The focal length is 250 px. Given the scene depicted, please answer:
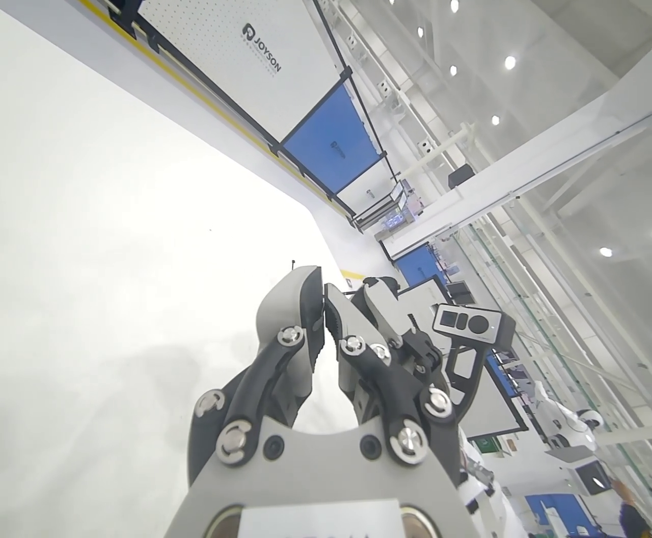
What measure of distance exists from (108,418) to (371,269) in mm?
3234

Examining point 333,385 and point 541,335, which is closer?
point 333,385

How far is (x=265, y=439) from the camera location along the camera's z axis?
0.210 feet

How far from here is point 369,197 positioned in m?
3.70

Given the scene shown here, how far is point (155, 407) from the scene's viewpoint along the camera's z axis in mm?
184

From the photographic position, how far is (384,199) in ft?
12.43

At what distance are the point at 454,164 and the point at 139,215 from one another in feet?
18.95

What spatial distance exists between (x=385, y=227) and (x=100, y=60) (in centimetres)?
410.9

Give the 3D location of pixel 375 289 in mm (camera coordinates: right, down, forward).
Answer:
(40, 4, 178)

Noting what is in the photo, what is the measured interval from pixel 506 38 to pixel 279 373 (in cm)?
518.7

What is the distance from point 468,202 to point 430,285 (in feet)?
10.89

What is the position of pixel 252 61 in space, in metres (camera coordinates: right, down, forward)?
(-0.545, -1.700, 1.727)

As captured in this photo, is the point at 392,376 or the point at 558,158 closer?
the point at 392,376

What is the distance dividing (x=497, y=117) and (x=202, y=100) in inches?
185.34

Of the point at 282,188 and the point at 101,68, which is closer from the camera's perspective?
the point at 101,68

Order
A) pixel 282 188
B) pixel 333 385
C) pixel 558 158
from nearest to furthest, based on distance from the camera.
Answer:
pixel 333 385 < pixel 282 188 < pixel 558 158

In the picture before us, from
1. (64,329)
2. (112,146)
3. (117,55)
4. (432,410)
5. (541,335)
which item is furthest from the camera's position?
(541,335)

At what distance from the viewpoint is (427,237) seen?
398.5cm

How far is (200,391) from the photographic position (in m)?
0.22

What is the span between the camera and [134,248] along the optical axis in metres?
0.23

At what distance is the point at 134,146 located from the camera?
28.7 cm

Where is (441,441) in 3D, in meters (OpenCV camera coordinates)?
(0.032, 0.043, 0.063)

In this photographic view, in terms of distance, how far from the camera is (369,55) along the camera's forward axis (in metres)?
4.75
